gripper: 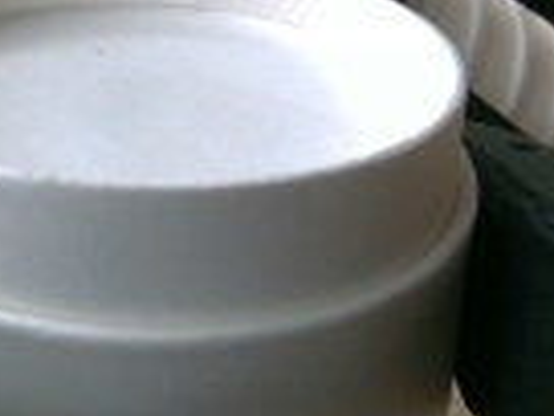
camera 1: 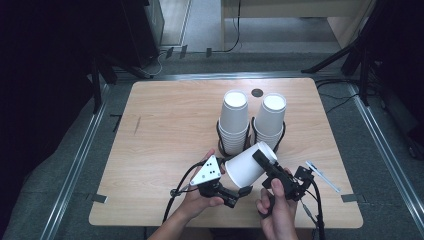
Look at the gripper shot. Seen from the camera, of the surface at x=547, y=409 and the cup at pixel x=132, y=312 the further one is the surface at x=547, y=409.
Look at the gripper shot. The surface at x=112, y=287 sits 6 centimetres from the camera.
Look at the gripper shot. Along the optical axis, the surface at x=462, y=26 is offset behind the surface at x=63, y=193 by 16 centimetres.
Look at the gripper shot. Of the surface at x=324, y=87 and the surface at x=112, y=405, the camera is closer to the surface at x=112, y=405.
